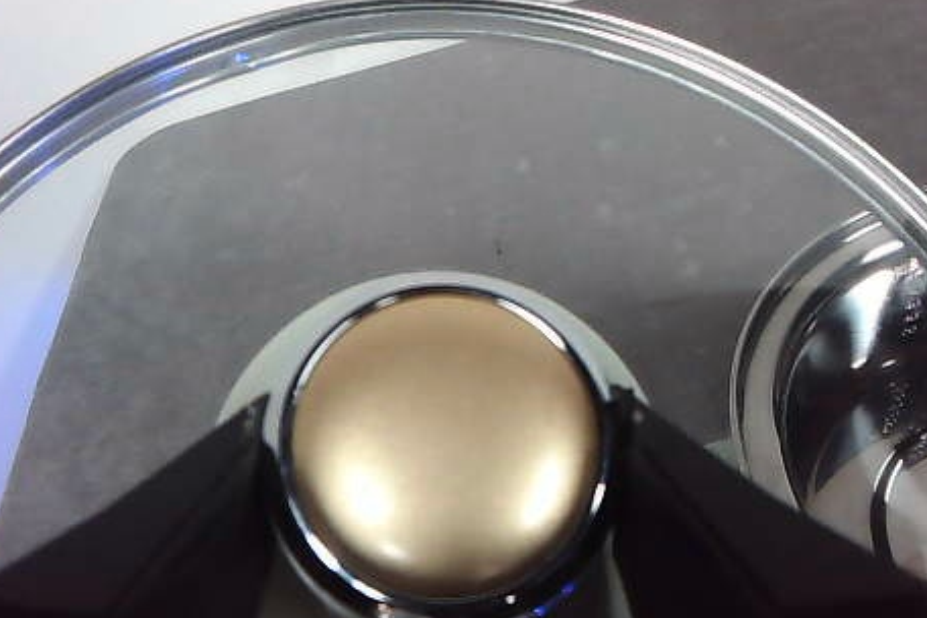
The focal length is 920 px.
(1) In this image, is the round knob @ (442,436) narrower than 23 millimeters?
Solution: Nope
